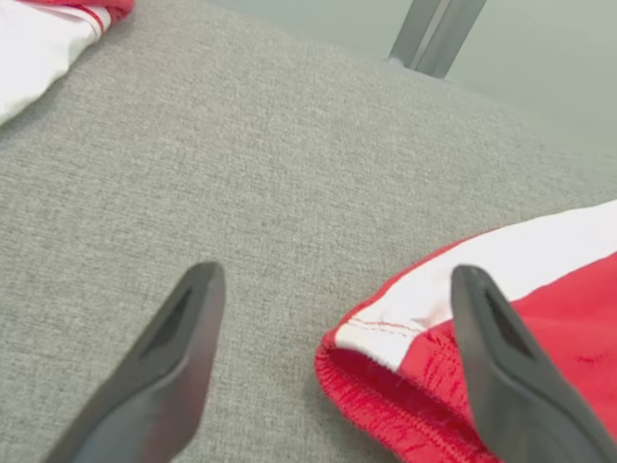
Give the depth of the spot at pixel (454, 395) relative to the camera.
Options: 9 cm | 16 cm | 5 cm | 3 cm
16 cm
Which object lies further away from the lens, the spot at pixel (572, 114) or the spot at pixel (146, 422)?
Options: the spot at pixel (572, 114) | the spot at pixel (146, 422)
the spot at pixel (572, 114)
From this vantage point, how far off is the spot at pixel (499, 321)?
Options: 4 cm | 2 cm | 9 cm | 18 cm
9 cm
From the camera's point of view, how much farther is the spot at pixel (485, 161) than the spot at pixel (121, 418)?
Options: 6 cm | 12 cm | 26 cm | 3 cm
26 cm
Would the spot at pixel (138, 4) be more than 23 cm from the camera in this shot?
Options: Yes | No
Yes
